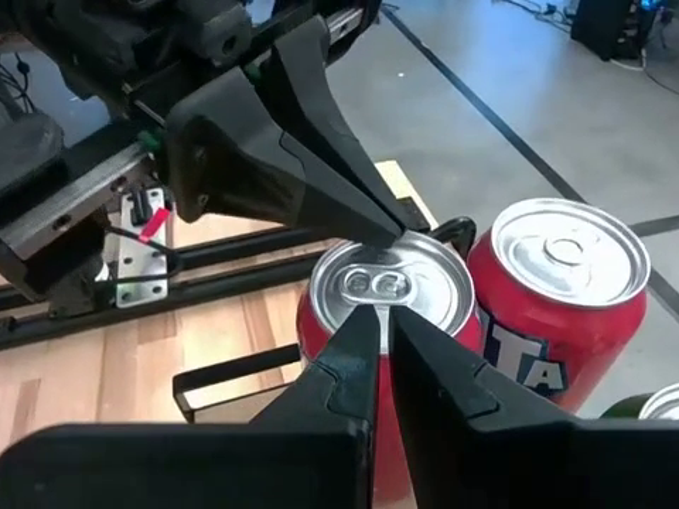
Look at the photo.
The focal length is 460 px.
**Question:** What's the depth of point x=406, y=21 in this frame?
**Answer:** About 339.4 centimetres

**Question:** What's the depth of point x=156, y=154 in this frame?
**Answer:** About 14.6 centimetres

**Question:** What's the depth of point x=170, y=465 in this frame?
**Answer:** About 3.6 centimetres

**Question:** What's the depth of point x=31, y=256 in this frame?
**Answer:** About 14.3 centimetres

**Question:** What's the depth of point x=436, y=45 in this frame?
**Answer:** About 304.9 centimetres

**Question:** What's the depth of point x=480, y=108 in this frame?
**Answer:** About 244.0 centimetres

